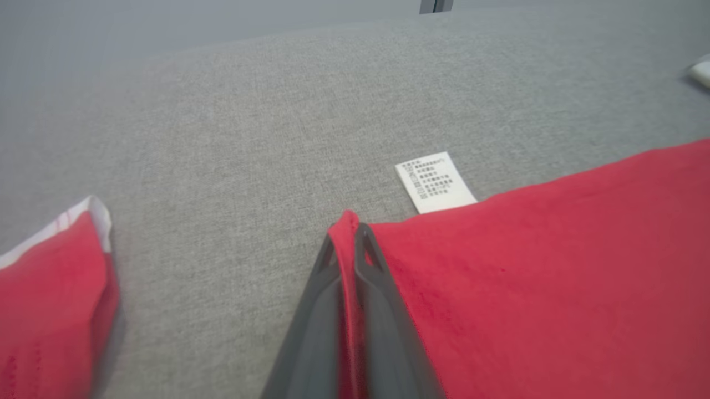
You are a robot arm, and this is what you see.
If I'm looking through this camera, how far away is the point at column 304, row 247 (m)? approximately 0.105 meters
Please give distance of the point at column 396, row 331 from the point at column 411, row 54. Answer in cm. approximately 19.1 centimeters
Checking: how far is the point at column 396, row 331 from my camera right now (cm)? approximately 6.2 centimeters
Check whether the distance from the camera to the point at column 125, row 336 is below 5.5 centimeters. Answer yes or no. no
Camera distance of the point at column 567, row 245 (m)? approximately 0.097 meters
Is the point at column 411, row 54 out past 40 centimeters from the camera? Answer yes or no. no
